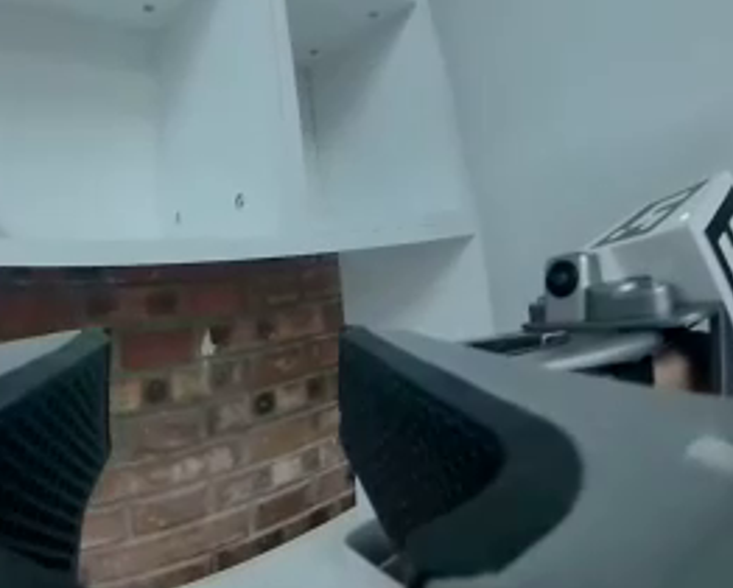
How much distance separates the camera from pixel (518, 287)? Roughly is fine.
The camera is 882 mm from pixel (518, 287).
Find the depth of pixel (611, 334). Roughly is fine.
Depth: 184 mm.
I want to know how far pixel (29, 399) is from the camera. Roughly is fine.
Its depth is about 78 mm.
